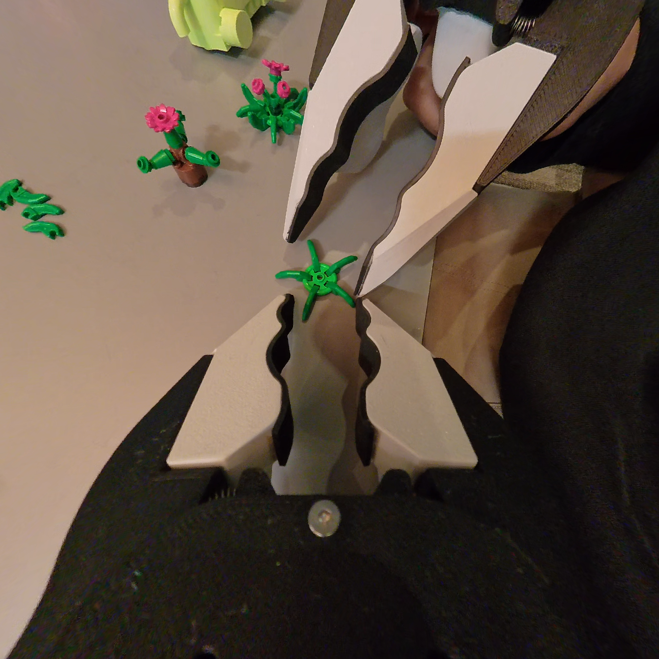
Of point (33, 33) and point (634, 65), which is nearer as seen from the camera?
point (634, 65)

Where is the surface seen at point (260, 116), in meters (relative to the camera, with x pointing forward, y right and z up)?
(0.169, -0.042, 0.130)

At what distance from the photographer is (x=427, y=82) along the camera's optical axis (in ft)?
0.454

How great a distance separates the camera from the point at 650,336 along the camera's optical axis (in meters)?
0.120

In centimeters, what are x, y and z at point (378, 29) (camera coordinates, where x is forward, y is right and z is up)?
(10.2, 1.8, 11.0)

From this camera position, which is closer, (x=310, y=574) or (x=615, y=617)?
(x=310, y=574)

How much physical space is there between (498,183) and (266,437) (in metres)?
0.209

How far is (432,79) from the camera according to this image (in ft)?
0.409

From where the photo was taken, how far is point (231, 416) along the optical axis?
7.4cm

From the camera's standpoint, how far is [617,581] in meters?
0.102

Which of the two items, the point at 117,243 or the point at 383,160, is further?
the point at 383,160

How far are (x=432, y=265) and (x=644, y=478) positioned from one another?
131mm

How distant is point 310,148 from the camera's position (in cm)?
12.3

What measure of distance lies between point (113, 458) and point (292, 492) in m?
0.090

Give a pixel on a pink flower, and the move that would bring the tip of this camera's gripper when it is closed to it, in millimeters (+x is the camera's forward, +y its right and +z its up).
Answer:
[174, 149], offset (-9, -81, 79)

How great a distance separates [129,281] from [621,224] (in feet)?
0.815

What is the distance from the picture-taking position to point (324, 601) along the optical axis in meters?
0.041

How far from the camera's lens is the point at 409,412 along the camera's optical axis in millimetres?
75

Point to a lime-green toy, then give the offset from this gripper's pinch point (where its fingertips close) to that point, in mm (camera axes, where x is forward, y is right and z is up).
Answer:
[217, 21], offset (15, -68, 172)
